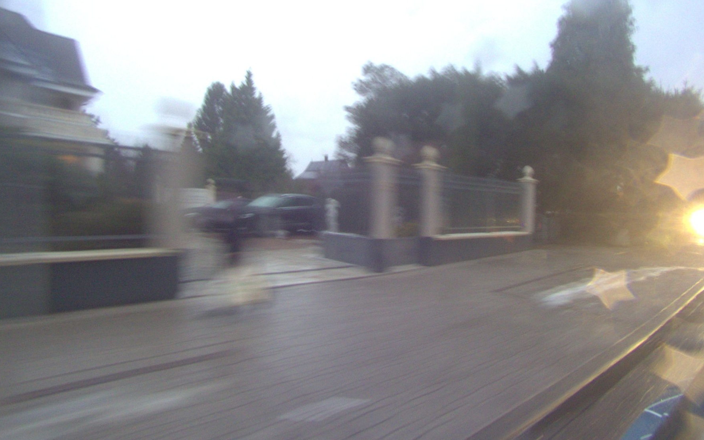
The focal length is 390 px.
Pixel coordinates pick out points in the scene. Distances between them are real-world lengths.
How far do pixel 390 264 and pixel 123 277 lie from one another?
16.9 ft

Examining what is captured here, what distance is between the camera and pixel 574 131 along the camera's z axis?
14976 mm

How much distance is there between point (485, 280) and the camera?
7945mm

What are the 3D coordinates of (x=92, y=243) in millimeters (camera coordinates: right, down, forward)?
(-3603, 320, 5376)

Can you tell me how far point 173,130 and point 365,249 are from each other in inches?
179

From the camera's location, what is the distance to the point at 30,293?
4.46m

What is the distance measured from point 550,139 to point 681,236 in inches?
506

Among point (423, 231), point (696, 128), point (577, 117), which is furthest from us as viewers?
point (696, 128)

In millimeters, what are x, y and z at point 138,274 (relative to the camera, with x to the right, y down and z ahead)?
(-2882, 705, 5242)

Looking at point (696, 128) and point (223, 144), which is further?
point (223, 144)

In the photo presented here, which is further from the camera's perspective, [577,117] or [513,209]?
[577,117]

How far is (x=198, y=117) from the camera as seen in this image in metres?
5.63

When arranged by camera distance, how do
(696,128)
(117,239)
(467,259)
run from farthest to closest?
(696,128), (467,259), (117,239)

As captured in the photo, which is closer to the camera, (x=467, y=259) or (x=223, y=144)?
(x=467, y=259)

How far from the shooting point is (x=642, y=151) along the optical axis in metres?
15.3

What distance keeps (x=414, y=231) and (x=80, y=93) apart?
6821 millimetres

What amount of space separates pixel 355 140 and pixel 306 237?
8.51m

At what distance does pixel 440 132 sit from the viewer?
17429mm

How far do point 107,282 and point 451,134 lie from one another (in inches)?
407

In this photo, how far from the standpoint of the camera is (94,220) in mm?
5286

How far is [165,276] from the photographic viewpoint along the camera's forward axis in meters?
5.48

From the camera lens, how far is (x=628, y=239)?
15.6m

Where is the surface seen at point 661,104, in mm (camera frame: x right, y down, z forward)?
(13987, -5033, 18192)
